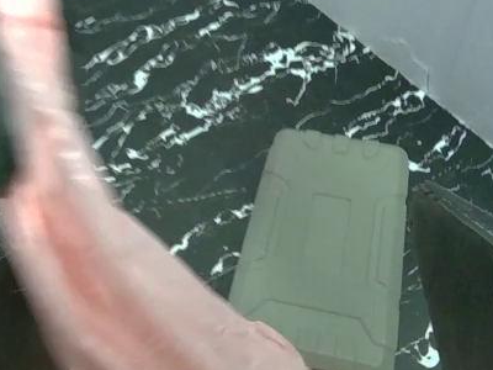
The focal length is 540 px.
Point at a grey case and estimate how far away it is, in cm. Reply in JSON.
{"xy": [322, 250], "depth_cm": 39.9}
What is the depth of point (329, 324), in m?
0.364
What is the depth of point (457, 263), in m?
0.113
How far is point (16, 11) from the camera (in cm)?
7.7
